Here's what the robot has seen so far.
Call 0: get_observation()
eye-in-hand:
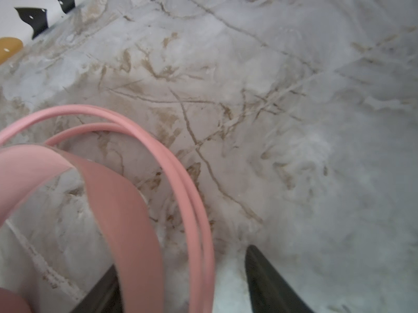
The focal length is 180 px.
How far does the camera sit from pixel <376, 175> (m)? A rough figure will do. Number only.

0.10

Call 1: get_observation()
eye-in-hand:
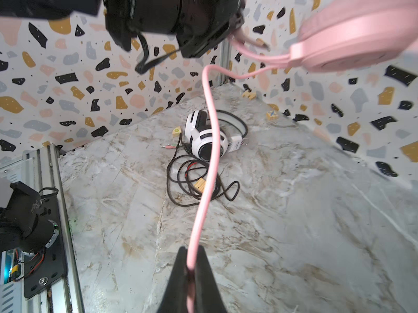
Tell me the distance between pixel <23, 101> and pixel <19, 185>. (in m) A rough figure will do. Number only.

0.31

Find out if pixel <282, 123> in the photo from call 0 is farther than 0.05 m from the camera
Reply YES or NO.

YES.

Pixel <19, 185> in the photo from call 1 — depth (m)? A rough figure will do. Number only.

0.27

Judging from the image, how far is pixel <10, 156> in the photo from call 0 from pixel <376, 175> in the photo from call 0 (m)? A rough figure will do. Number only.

0.20

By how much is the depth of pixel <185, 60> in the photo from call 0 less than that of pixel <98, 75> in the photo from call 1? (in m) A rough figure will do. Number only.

0.40

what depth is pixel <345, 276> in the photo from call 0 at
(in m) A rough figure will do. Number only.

0.10

